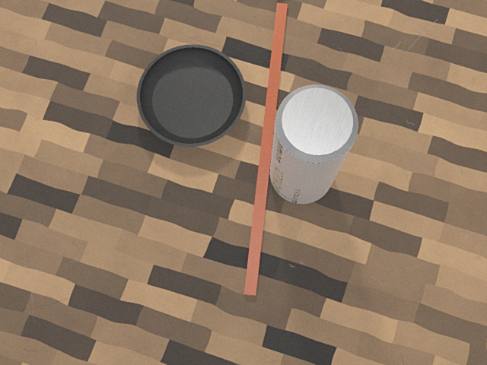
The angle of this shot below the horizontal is 76 degrees.
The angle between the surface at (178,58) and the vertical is 41 degrees.
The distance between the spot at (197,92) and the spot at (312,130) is 175 millimeters.
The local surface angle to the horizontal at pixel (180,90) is 0 degrees.
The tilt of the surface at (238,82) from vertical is 36 degrees.
